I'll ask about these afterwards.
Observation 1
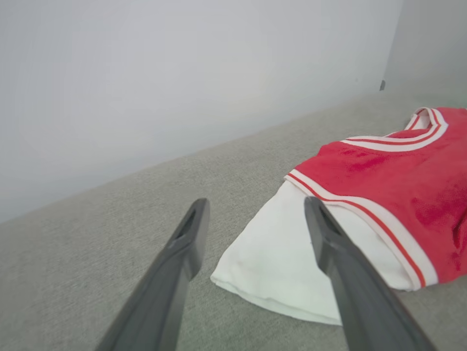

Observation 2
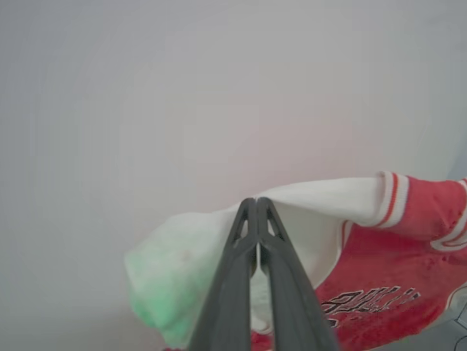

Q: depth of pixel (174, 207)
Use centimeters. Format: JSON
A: {"result_cm": 30}
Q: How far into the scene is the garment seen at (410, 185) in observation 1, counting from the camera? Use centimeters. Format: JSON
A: {"result_cm": 18}
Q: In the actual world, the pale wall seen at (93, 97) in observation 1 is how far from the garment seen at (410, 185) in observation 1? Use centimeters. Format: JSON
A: {"result_cm": 45}
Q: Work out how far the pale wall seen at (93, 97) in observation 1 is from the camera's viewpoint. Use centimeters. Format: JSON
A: {"result_cm": 40}
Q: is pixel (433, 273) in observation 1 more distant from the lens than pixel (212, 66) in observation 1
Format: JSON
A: {"result": false}
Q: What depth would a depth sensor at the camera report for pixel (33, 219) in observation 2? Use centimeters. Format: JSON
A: {"result_cm": 26}
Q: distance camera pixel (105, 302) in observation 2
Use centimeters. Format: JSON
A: {"result_cm": 31}
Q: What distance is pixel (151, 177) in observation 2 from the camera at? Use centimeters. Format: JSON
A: {"result_cm": 29}
